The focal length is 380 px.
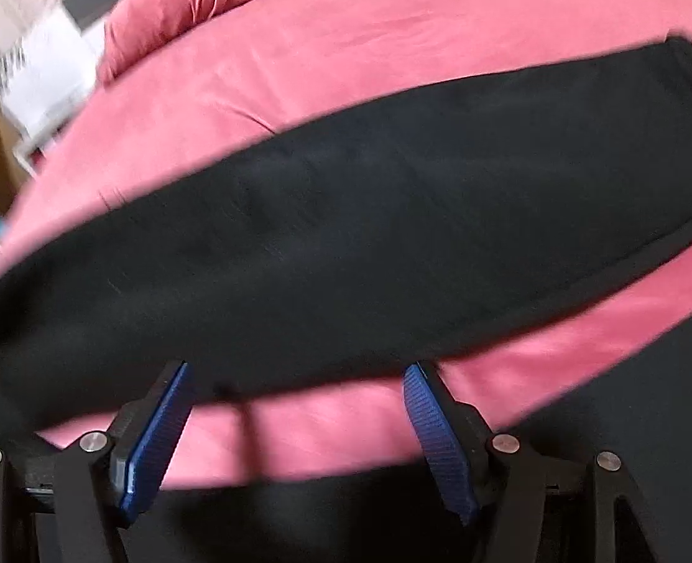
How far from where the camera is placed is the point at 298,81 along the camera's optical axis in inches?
11.93

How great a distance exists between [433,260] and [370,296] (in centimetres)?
2.6

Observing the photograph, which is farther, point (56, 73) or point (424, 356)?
point (56, 73)

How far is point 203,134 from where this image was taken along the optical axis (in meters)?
0.304

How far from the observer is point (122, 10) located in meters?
0.658

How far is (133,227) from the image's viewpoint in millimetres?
184

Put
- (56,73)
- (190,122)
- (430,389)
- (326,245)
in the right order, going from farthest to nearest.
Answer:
(56,73), (190,122), (326,245), (430,389)

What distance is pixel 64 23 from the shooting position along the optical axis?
1009mm

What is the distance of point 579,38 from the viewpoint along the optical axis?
0.743 ft

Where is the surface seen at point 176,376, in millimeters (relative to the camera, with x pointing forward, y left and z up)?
(98, 47, -28)

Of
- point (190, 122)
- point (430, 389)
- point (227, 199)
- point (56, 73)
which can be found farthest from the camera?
point (56, 73)

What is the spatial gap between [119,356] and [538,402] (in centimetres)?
17.8

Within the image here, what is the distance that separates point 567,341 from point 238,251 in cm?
14.1

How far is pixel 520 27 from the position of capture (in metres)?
0.258

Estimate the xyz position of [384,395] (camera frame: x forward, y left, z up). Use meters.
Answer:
(0.138, -0.015, -0.042)

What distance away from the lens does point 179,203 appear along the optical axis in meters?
0.183

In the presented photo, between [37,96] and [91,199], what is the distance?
5.340 feet

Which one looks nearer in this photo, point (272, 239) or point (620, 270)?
point (620, 270)

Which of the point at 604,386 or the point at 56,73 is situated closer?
the point at 604,386

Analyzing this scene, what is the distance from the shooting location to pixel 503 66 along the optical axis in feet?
0.745

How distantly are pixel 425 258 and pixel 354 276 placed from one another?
0.027 meters

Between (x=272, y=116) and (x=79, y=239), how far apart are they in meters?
0.173

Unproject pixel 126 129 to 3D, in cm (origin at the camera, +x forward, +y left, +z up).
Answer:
(41.3, 28.4, 19.9)
